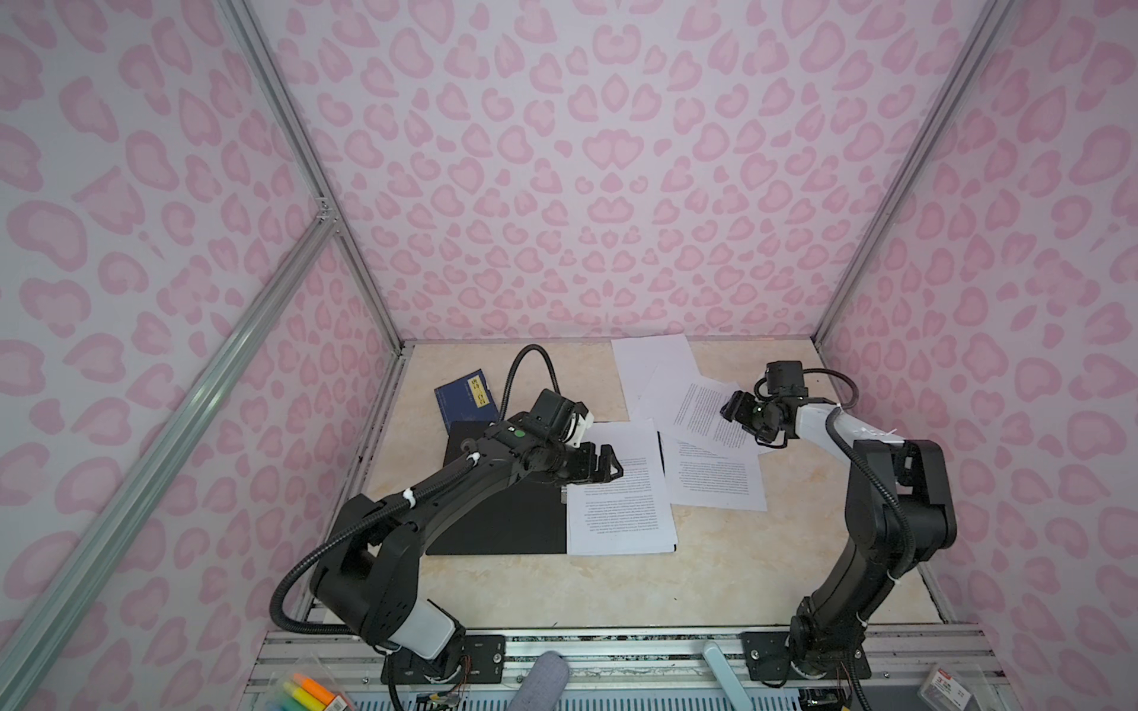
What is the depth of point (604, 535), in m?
0.89
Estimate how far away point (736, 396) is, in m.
0.92
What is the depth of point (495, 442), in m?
0.61
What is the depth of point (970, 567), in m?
0.80
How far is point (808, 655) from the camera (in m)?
0.69
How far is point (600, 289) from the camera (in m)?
1.14
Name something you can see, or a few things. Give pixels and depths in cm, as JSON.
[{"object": "grey foam roller handle", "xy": [545, 684], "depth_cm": 69.8}]
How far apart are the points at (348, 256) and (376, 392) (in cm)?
36.0
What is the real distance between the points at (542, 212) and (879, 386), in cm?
87.6
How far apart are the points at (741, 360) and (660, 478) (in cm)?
44.0
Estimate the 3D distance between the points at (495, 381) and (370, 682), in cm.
66.0
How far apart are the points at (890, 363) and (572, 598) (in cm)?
86.1
